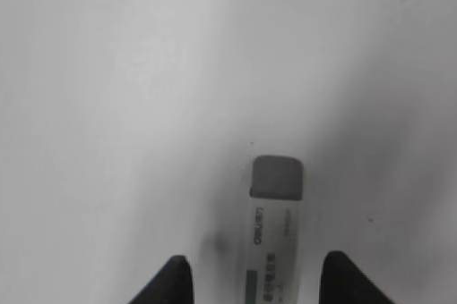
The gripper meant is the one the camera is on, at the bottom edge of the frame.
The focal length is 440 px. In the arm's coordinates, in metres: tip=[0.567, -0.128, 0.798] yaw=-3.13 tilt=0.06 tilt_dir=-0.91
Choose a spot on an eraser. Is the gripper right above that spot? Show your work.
Eraser: at (271, 254)
Going straight down, the gripper lands at: (259, 265)
Offset right in the picture ≈ 0.004 m
Offset up in the picture ≈ 0.004 m
Picture right, in the arm's axes = (cos(yaw), sin(yaw)) = (cos(-3.13), sin(-3.13)) = (-1.000, -0.012)
Picture up, in the arm's axes = (-sin(yaw), cos(yaw)) = (0.012, -1.000)
Move = offset right × picture right + offset up × picture up = 0.004 × (-1.000, -0.012) + 0.004 × (0.012, -1.000) = (-0.004, -0.004) m
Goal = tip + move = (0.567, -0.128) + (-0.004, -0.004) = (0.563, -0.132) m
Distance to move = √((-0.004)² + (-0.004)²) = 0.006 m
Lined up (within 0.02 m)? 0.006 < 0.02, so yes
